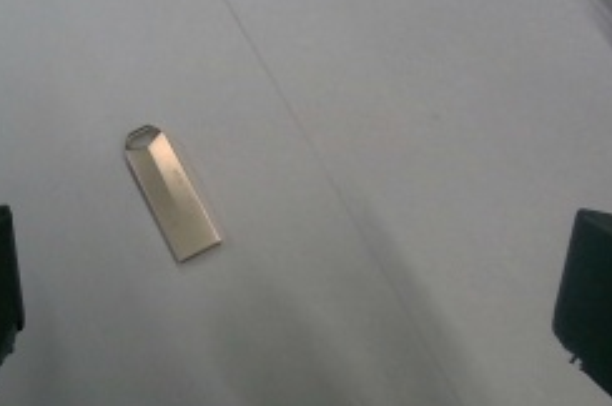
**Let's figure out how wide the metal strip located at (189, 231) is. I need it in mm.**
13 mm

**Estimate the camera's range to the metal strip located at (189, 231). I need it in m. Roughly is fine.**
0.15 m

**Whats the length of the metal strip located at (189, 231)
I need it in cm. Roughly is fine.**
4 cm

